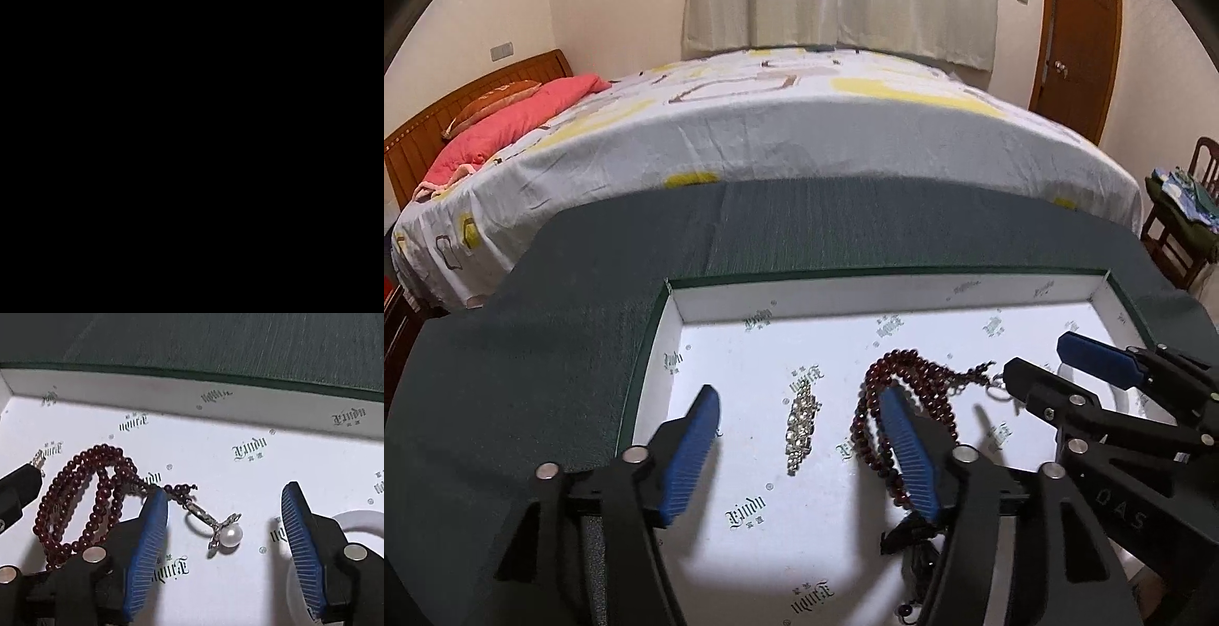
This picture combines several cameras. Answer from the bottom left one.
From the viewpoint of this photo, the spot at pixel [162, 403] is 17.8 cm away.
Measured from the camera, the spot at pixel [186, 538] is 14.7 cm away.
Measured in 3D, the distance from the box seen at [221, 386] to the spot at pixel [186, 538] is 7.8 cm.
